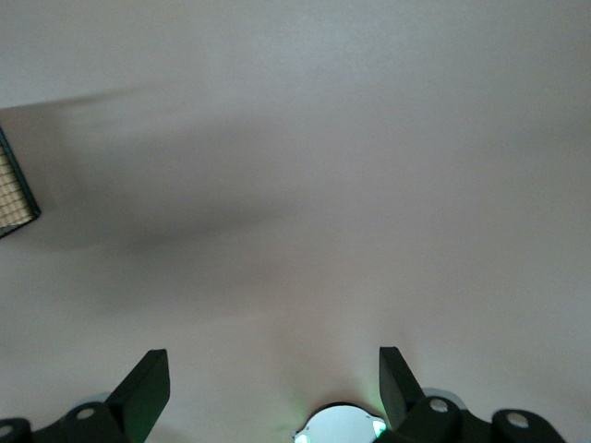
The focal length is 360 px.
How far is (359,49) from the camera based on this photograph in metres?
0.487

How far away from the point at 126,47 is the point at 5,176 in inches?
9.89

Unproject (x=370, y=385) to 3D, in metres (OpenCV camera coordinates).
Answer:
(0.145, 0.324, 0.709)

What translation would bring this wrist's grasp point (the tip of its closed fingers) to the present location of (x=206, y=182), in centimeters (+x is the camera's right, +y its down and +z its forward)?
(-12.7, -12.1, 37.7)

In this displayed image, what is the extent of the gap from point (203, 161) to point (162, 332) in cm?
32.0

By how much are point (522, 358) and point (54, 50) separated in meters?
0.947

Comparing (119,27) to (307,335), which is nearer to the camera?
(119,27)

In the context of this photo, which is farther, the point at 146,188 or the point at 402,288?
the point at 402,288

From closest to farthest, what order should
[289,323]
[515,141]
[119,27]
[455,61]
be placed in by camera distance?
1. [119,27]
2. [455,61]
3. [515,141]
4. [289,323]

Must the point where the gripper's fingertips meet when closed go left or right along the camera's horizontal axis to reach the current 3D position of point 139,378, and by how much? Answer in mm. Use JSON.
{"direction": "left", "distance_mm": 45}

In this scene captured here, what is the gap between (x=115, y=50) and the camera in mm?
469

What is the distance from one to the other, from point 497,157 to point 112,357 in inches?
29.23

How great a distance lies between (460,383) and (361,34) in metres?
0.676

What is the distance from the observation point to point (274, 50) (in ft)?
1.580

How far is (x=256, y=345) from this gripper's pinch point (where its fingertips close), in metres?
0.523

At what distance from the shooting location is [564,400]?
0.755m

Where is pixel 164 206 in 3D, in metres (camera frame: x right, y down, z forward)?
(-0.205, -0.026, 0.550)

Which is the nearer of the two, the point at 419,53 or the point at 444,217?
the point at 419,53

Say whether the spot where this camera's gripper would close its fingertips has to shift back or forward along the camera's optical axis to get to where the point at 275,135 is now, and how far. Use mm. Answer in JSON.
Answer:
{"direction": "forward", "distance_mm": 358}

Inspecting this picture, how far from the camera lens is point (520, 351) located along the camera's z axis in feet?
2.296

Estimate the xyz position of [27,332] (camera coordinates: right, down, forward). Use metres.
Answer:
(-0.470, 0.191, 0.615)

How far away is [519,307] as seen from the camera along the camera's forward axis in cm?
66.2

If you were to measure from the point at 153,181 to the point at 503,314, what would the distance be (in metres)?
0.659

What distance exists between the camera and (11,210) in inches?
20.09

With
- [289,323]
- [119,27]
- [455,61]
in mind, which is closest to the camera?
[119,27]

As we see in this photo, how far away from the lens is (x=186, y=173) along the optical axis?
53.3 cm

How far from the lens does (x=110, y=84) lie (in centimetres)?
48.3
